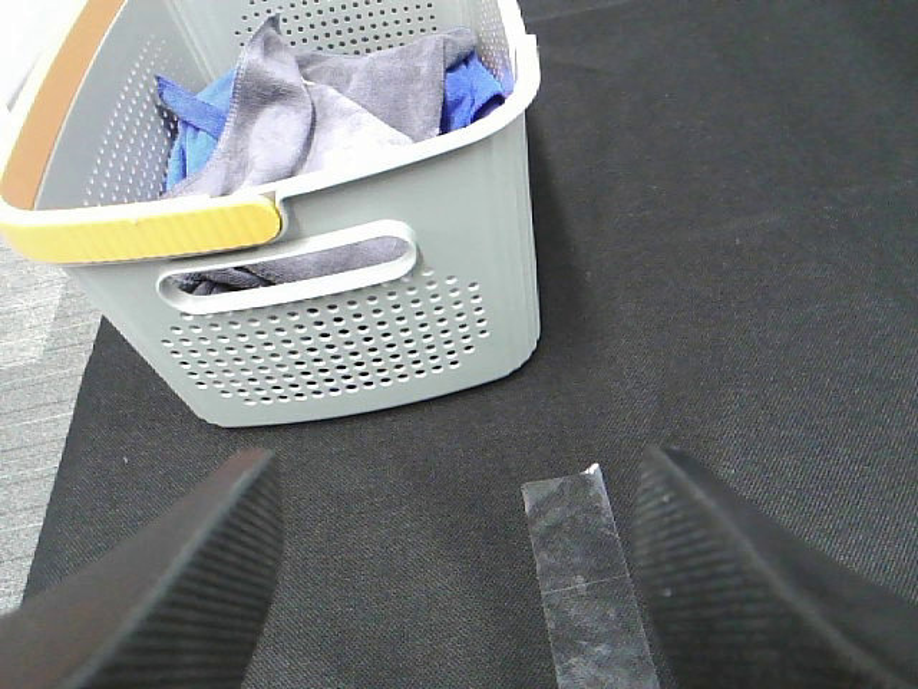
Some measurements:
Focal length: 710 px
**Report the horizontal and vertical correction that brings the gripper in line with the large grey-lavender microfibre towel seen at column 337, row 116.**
left 7.6 centimetres, up 2.5 centimetres

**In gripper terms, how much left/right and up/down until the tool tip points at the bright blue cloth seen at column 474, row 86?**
right 1.9 centimetres, up 4.3 centimetres

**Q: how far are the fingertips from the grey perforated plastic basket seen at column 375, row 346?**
27.4 centimetres

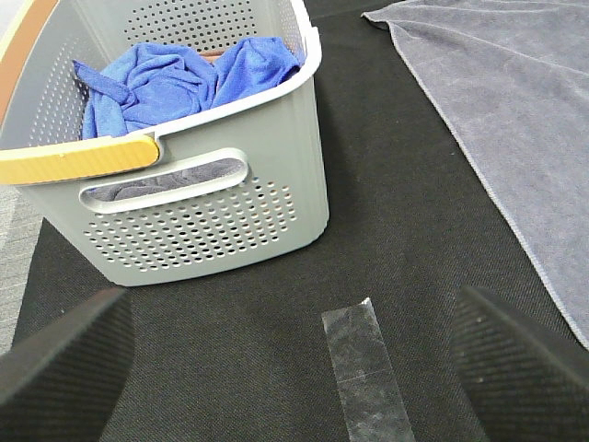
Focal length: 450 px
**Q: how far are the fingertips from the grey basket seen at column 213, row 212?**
25.9 centimetres

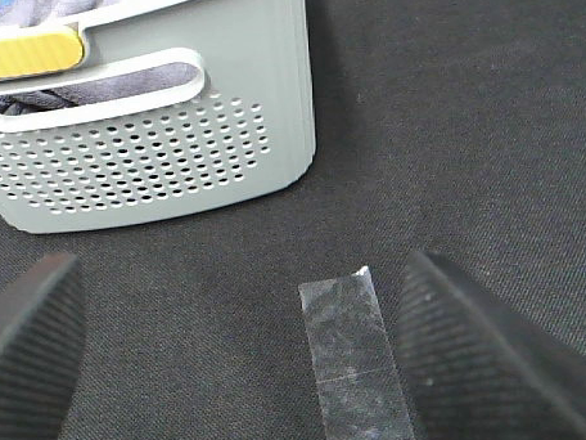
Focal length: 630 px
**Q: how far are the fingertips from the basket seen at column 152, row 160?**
27.2 centimetres

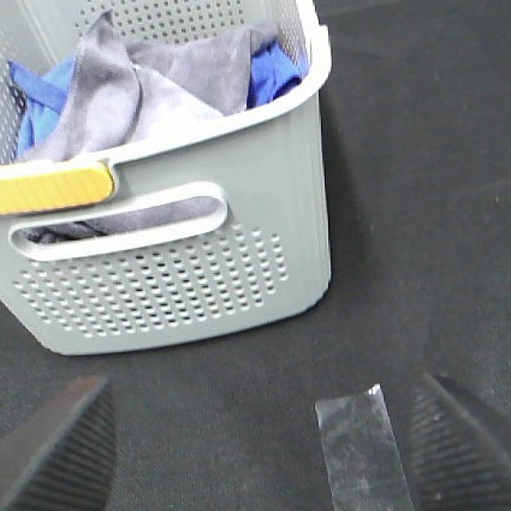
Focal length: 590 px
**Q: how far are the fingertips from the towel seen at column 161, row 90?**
41.9 centimetres

